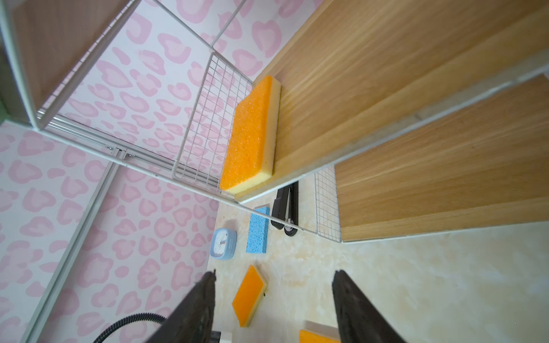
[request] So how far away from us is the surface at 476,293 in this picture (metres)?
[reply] 0.225 metres
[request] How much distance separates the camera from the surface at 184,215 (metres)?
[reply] 0.805 metres
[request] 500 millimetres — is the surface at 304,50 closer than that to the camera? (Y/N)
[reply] Y
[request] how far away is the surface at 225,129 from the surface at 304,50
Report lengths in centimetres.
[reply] 44.4 centimetres
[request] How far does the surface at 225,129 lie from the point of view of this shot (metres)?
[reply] 0.614 metres
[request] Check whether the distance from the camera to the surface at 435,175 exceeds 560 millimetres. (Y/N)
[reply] N
